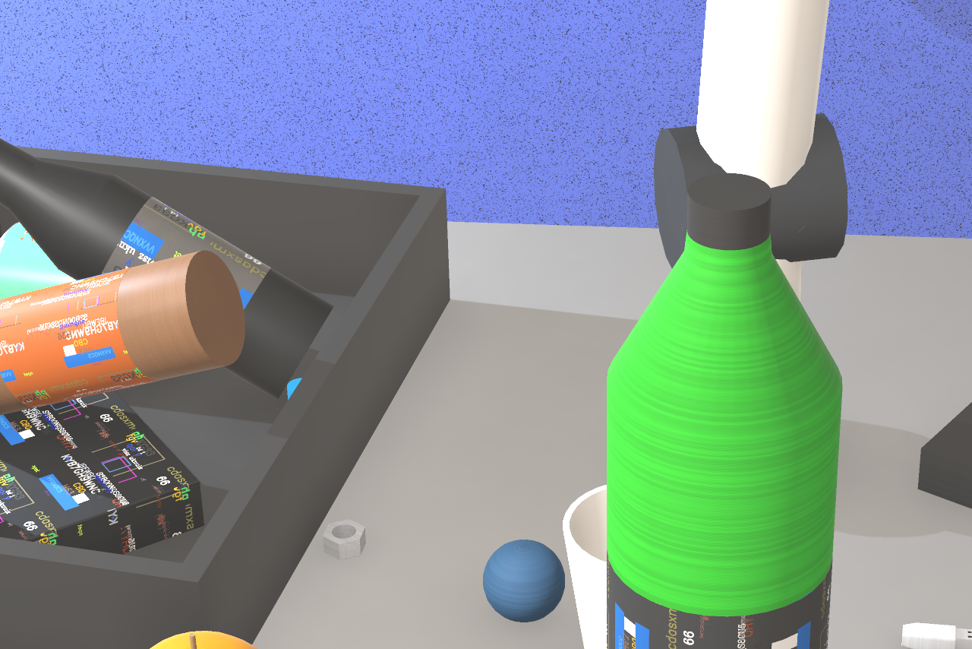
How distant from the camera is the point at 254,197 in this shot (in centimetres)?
139.4

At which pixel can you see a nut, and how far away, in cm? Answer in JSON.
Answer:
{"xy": [344, 539], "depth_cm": 117.4}

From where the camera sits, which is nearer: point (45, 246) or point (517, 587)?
point (517, 587)

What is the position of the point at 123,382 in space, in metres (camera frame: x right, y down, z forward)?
(-0.186, 0.030, 1.194)

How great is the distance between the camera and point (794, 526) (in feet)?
2.828

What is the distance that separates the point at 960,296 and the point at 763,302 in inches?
23.18

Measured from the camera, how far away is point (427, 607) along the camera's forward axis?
3.742ft

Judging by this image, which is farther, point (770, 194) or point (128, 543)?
point (128, 543)

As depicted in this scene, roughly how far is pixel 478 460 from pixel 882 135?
64.3 centimetres

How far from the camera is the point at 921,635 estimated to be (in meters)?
1.096

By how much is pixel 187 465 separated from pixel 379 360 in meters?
0.119

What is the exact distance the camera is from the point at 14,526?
1155 millimetres

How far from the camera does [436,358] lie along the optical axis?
1.348 metres

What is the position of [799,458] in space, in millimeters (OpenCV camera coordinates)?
(114, 49, 848)

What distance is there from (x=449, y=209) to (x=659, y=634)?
3.251ft

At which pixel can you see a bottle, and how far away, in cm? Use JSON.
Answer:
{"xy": [722, 447], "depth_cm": 83.7}

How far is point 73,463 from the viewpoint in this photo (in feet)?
3.948

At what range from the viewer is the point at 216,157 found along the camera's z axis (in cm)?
185.4

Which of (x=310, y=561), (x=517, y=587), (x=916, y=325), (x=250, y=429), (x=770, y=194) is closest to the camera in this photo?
(x=770, y=194)
